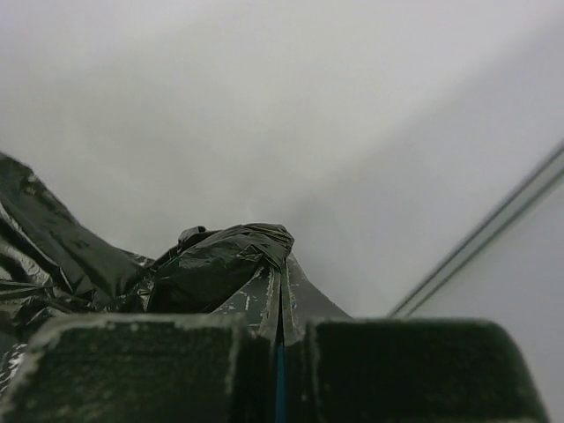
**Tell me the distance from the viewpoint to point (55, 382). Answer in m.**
0.031 m

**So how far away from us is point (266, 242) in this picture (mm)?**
138 mm

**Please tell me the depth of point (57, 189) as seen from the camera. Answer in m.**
0.689 m

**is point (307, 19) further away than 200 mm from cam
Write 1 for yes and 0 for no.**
1

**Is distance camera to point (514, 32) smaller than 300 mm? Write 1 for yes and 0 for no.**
0

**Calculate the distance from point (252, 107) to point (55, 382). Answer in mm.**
506 mm

